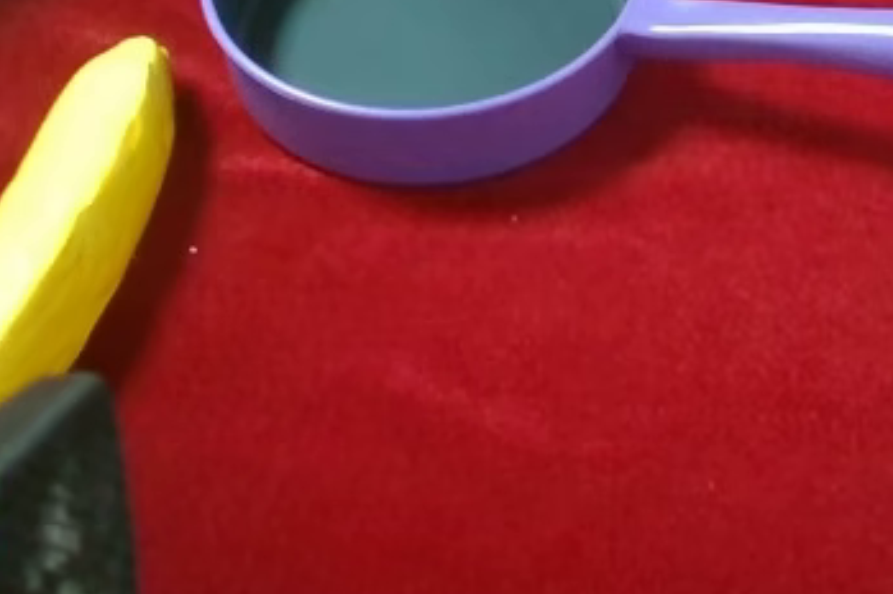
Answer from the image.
1. With 0.1 m more along my pointing direction, would I still be short of the banana located at <6, 323>? True or false?
true
2. Is the pan located at <431, 3> further left than the gripper is? True or false?
true
3. From the wrist camera, does the banana located at <6, 323> show up left or right of the gripper?
left
4. What's the along-axis gap between the gripper tips and the pan located at <431, 3>?
around 0.419 m
